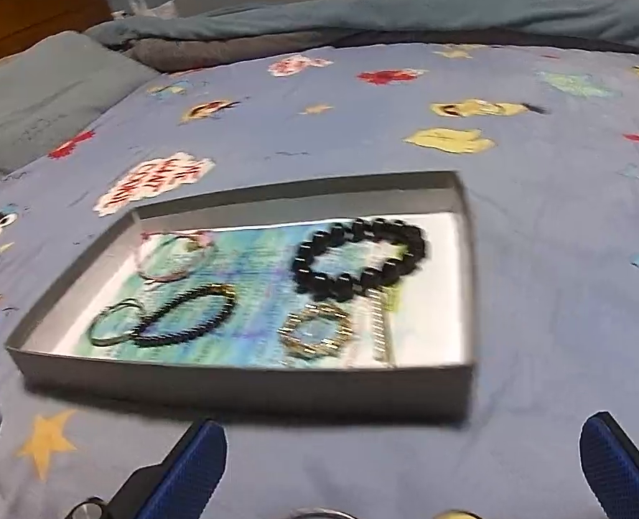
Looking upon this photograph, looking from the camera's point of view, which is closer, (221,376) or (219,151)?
(221,376)

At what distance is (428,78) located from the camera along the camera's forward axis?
2.365ft

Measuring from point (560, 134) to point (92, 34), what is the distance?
5.121 ft

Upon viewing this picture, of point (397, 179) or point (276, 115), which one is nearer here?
point (397, 179)

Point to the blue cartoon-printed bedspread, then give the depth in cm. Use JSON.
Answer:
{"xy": [584, 230], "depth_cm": 27.2}

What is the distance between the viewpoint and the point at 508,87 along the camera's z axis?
2.045 feet

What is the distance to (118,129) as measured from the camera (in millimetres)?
798

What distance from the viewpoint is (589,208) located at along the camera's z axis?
0.970ft

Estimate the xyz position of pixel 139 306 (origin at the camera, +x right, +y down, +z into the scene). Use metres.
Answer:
(-0.132, 0.031, 0.303)

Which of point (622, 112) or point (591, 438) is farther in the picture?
point (622, 112)

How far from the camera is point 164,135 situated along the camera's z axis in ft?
2.32

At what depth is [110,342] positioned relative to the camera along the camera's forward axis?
0.27m

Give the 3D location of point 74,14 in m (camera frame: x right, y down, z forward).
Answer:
(-1.034, -0.990, 1.384)

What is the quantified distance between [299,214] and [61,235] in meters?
0.32

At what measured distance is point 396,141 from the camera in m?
0.47

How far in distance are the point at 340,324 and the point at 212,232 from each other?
0.18 m

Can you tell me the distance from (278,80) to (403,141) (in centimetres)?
51.2

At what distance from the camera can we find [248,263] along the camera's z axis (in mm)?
321
